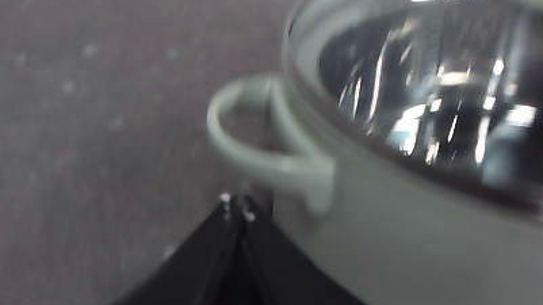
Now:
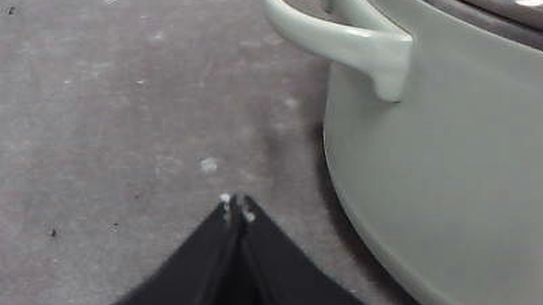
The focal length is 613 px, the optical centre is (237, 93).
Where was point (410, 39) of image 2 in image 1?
[331, 166]
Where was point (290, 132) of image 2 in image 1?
hidden
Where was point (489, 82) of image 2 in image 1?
[394, 206]
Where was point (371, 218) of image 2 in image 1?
out of view
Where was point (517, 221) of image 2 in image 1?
out of view
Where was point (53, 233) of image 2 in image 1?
out of view
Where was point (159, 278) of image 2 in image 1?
on the gripper
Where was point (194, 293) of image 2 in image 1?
on the gripper
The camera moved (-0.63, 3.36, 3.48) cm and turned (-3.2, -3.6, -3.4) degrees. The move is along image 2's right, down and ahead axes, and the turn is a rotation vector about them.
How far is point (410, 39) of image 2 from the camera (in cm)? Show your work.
Same point in image 1: (331, 166)
Lens distortion: small
With the camera's turn undone = (331, 166) rotated by (3.2, 3.6, 3.4) degrees = (367, 139)
Disparity in y = 139 − 39 = 100 px
Pixels from centre = 139 − 93 = 46 px
Depth = (focal length × move down − pixels from centre × move ahead) ÷ disparity = (613 × 3.36 − 46 × 3.48) ÷ 100 = (2059.68 − 160.08) ÷ 100 = 1899.6 ÷ 100 = 19.0 cm
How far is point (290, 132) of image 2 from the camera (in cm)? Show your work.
Same point in image 1: hidden, so can't triangulate
Depth by eye ≈ 35.0 cm
